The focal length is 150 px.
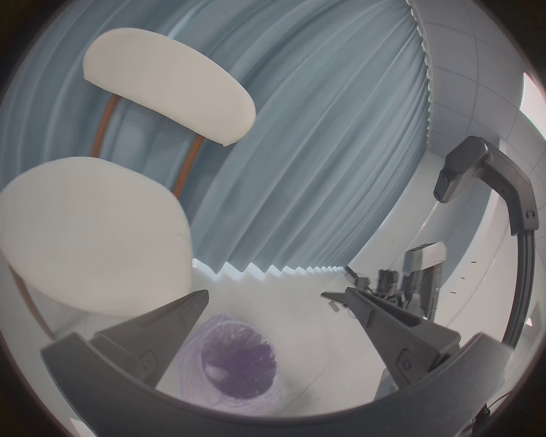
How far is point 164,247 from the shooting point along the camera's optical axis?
20.3cm

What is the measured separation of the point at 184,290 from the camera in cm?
17.8

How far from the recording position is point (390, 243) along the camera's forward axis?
6.688ft

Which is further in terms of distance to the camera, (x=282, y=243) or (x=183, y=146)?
(x=282, y=243)

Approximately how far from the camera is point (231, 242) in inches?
26.81

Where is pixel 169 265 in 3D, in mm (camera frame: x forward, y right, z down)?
(186, -153, 67)

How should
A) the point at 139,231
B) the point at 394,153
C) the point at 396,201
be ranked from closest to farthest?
1. the point at 139,231
2. the point at 394,153
3. the point at 396,201

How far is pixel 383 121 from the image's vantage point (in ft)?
2.481

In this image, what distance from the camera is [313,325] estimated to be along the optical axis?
0.846 m

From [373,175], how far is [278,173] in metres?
0.969

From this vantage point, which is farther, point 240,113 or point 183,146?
point 183,146

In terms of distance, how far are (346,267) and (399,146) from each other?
2.098 m

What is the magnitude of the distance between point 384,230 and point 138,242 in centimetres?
286.8

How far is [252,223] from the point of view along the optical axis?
789 millimetres

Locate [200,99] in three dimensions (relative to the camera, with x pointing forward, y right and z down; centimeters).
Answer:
(28.8, -18.4, -30.7)

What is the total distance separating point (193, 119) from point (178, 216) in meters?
0.261

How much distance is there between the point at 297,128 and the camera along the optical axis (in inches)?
21.04

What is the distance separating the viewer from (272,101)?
1.368ft

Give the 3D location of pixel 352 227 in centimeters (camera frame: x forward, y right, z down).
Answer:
(146.1, 84.6, 8.4)

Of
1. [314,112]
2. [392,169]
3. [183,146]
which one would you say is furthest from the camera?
[392,169]

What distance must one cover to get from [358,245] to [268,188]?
2001 mm

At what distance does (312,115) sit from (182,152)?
0.502 metres

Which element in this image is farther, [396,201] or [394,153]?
[396,201]
